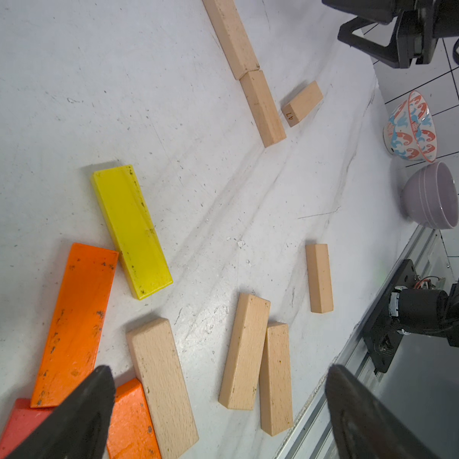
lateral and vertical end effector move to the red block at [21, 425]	Left by 10.4 cm; down by 6.2 cm.
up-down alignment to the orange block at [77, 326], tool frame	Down by 3.2 cm.
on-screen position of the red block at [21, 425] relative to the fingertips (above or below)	Below.
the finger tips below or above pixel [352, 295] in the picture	Below.
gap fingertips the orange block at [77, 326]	10.5 cm.
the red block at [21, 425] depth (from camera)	13.8 cm.
